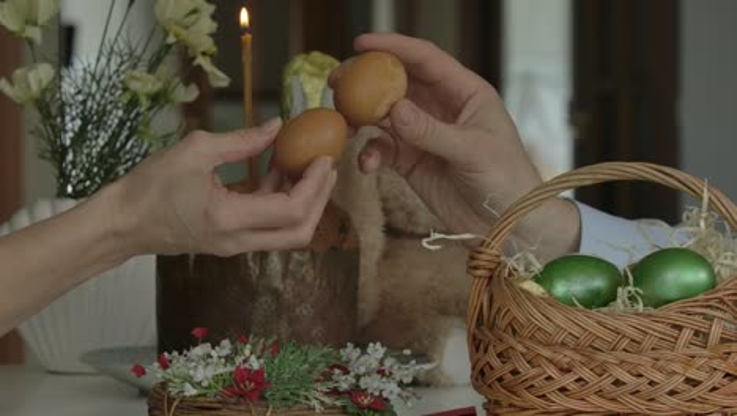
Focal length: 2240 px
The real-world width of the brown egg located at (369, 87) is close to 0.04 m.
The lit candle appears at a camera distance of 1.63 m.
